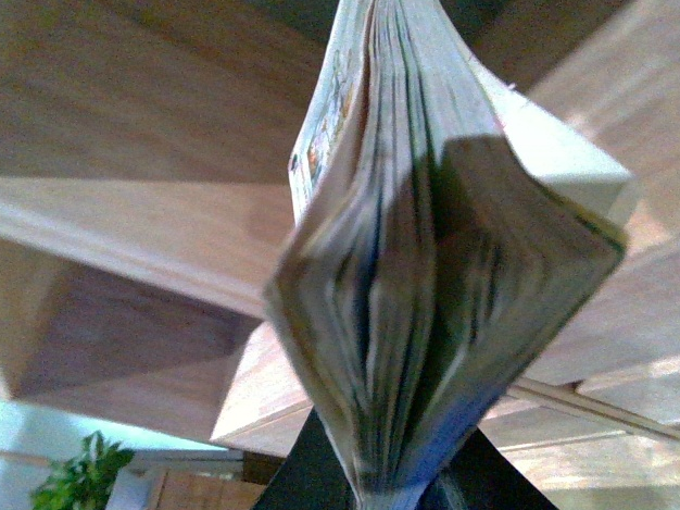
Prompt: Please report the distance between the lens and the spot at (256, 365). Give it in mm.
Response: The spot at (256, 365) sits about 711 millimetres away.

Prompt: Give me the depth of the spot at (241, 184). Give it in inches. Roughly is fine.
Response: I'd say 12 inches.

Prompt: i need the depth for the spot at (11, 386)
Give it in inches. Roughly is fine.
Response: About 26 inches from the camera.

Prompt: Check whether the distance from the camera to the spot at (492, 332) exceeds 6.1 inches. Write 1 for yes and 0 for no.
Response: 0

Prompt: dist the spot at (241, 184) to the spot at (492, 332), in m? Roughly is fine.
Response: The distance is about 0.28 metres.

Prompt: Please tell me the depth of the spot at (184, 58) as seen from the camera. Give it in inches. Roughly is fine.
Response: The camera is 14 inches from the spot at (184, 58).

